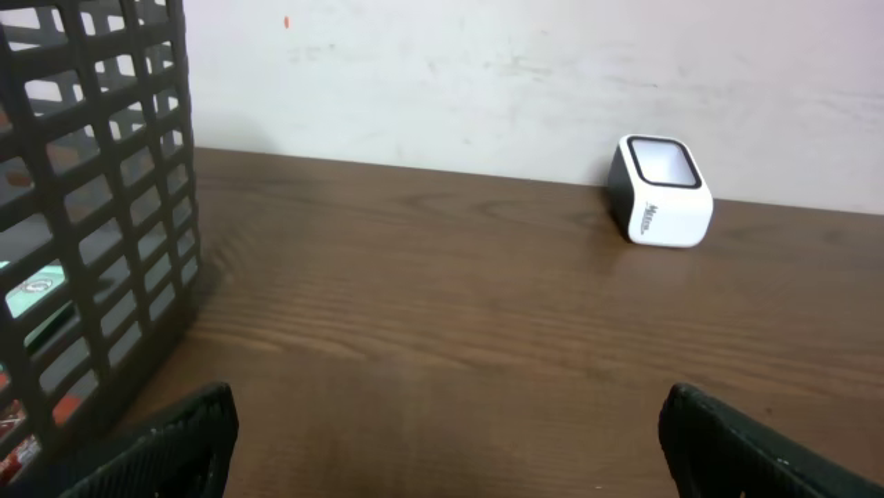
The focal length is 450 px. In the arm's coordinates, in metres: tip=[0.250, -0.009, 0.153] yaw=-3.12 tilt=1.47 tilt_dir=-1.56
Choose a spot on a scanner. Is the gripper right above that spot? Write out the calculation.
Scanner: pixel (662, 191)
Where the gripper would land: below the picture
Error right in the picture ≈ 0.237 m
Error up in the picture ≈ 0.361 m
Picture right, in the arm's axes = (cos(yaw), sin(yaw)) = (cos(-3.12), sin(-3.12)) = (-1.000, -0.022)
Picture up, in the arm's axes = (-sin(yaw), cos(yaw)) = (0.022, -1.000)
Move = error right × picture right + error up × picture up = 0.237 × (-1.000, -0.022) + 0.361 × (0.022, -1.000) = (-0.229, -0.366) m
New position = tip + move = (0.250, -0.009) + (-0.229, -0.366) = (0.021, -0.375) m
Distance to move = √((-0.229)² + (-0.366)²) = 0.432 m
Lined up (within 0.02 m)? 0.432 ≥ 0.02, so no
